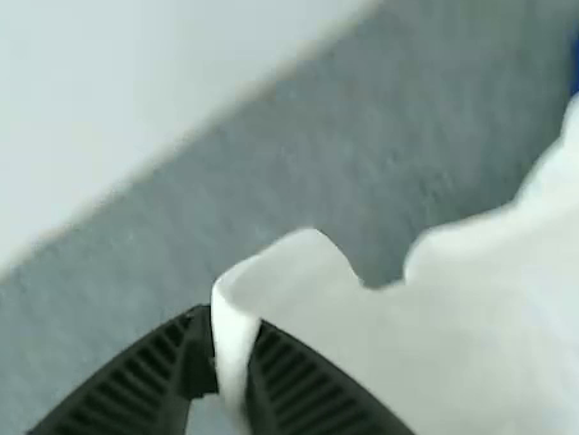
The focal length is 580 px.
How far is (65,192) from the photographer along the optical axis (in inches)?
20.24

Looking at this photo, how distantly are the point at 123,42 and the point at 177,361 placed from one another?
15.62 inches

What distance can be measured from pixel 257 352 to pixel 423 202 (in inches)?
13.53

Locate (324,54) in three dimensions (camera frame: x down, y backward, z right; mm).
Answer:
(-153, -547, 32)

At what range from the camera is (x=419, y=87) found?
1.626 feet

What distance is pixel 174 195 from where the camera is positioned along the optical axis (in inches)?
20.26

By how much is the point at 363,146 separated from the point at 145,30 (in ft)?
0.66

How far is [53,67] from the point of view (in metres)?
0.43

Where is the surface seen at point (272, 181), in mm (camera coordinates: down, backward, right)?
(-31, -491, -14)

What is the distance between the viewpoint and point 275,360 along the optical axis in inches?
4.45

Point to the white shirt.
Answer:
(511, 326)

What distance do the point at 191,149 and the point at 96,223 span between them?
11.2 centimetres

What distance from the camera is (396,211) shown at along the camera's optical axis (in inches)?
17.47

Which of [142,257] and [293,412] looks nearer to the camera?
[293,412]

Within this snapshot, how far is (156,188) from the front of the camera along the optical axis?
525 mm

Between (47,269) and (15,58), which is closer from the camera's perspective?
(15,58)

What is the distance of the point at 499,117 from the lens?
1.508ft

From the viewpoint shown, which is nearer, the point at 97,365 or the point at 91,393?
the point at 91,393
